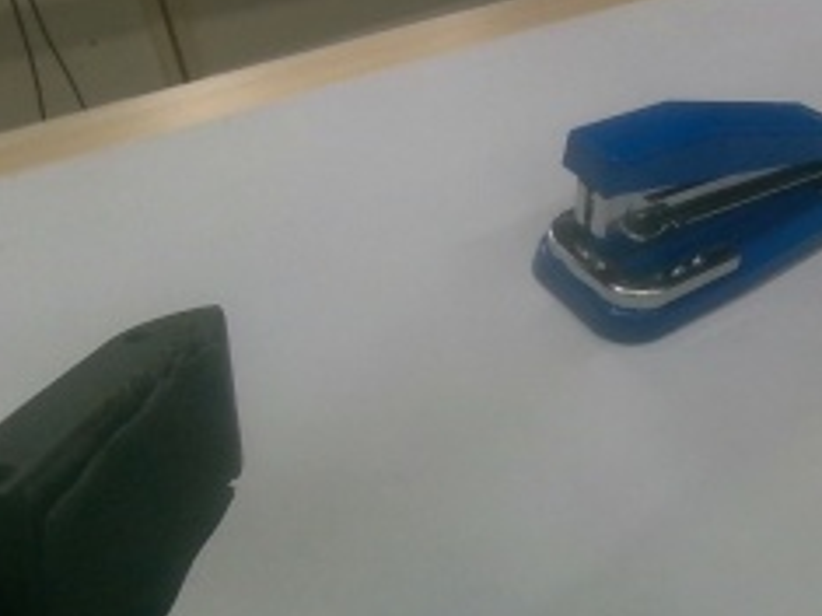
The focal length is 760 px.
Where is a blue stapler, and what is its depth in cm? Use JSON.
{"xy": [725, 187], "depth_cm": 25.7}
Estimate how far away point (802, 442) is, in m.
0.207
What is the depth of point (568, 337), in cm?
24.1
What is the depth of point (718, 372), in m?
0.228
